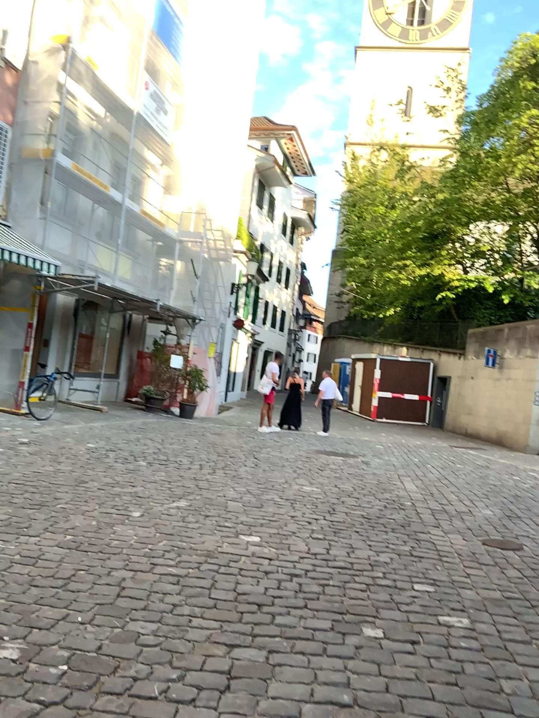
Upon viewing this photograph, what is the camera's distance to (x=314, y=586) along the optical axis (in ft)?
11.1

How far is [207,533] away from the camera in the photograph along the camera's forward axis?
4.21m

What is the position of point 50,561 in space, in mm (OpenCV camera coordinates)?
(-1257, 1212, 3451)

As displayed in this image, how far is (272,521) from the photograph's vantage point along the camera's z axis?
15.5ft

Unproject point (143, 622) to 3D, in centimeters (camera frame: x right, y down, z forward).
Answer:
(-57, 124, 274)

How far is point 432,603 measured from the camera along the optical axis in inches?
128

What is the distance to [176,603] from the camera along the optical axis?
9.78 ft

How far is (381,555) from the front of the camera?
4.13 meters

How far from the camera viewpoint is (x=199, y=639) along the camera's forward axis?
103 inches

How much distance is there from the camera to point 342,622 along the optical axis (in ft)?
9.43

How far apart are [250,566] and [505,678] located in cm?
157

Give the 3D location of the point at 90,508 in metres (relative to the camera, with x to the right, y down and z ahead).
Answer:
(-1.33, 1.16, 4.44)

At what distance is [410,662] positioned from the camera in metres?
2.57

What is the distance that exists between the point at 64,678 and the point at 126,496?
8.57 ft
